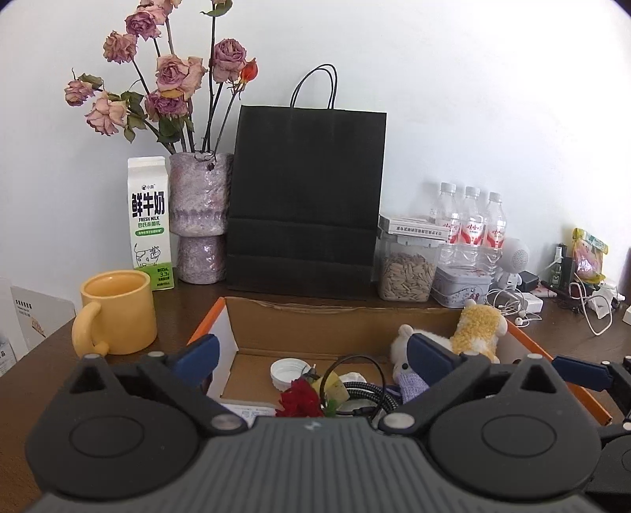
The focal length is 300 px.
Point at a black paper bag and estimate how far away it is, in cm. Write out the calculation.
Location: (308, 201)
Edges: (233, 173), (380, 186)
Span in pixels = √((380 − 233)² + (186 − 173)²) = 148 px
True span ≈ 24.6 cm
Depth = focal length × true span / span in pixels = 300 × 24.6 / 148 = 49.9 cm
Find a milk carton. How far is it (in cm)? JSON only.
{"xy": [152, 221], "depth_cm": 43.5}
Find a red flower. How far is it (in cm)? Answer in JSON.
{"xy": [302, 397], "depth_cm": 16.9}
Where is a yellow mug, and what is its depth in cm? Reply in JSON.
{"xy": [118, 312], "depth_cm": 26.8}
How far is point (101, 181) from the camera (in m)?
0.56
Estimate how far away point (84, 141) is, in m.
0.53
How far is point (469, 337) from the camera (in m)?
0.27
